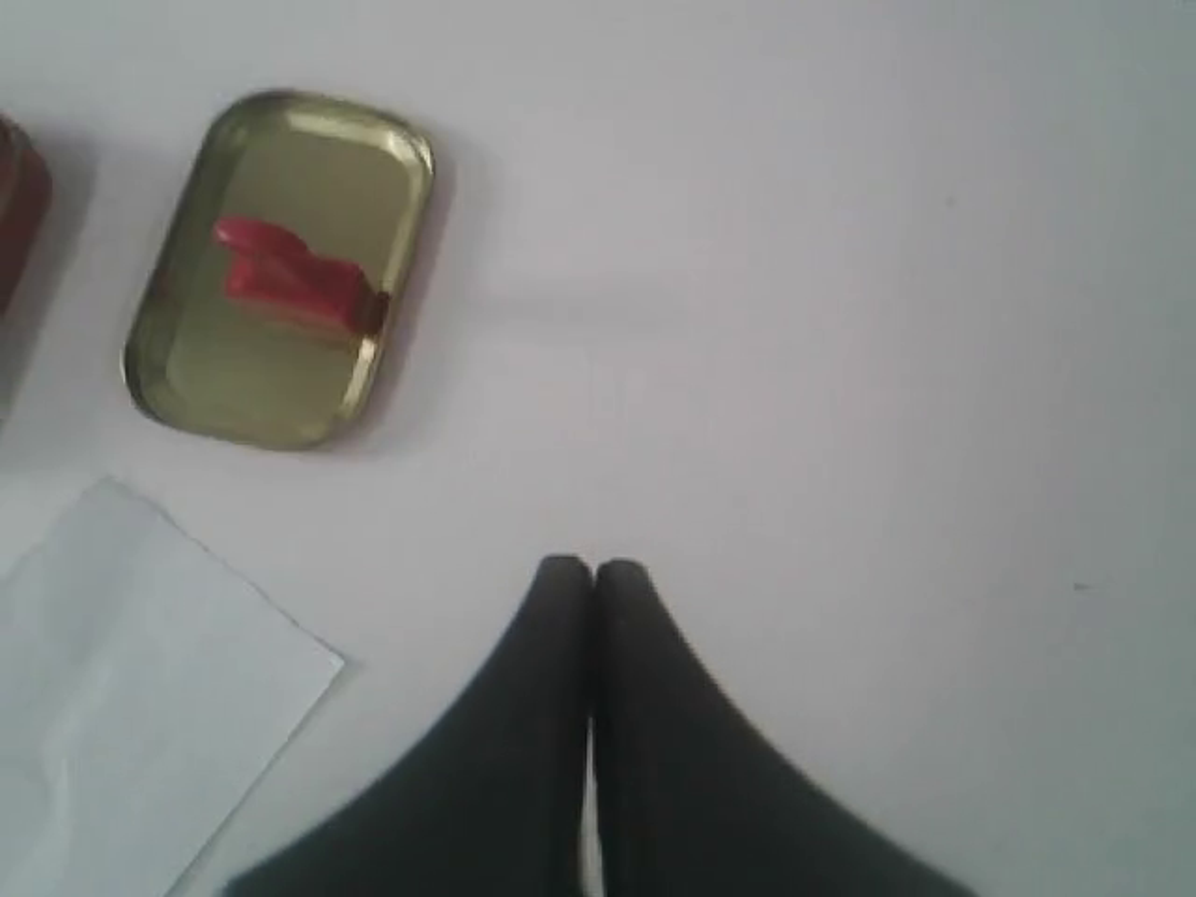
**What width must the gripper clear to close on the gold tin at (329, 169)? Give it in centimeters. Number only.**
9.2

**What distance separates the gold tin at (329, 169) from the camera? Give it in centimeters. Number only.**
36.4

